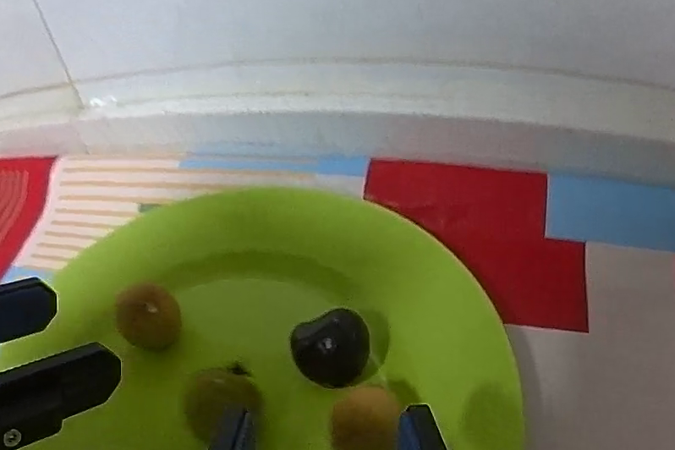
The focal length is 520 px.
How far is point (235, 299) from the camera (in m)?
0.22
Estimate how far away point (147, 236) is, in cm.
24.0
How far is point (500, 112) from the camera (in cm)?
22.1
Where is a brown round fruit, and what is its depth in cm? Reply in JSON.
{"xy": [146, 311], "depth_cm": 20.1}
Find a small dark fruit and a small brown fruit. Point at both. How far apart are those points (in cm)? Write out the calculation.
Small dark fruit: pixel (329, 349), depth ≈ 17.8 cm
Small brown fruit: pixel (216, 392), depth ≈ 17.2 cm
Difference across the image ≈ 4.1 cm
Depth difference = 17.8 − 17.2 = 0.6 cm
Distance = √(difference across the image² + depth difference²) = √(4.1² + 0.6²) = 4.1 cm
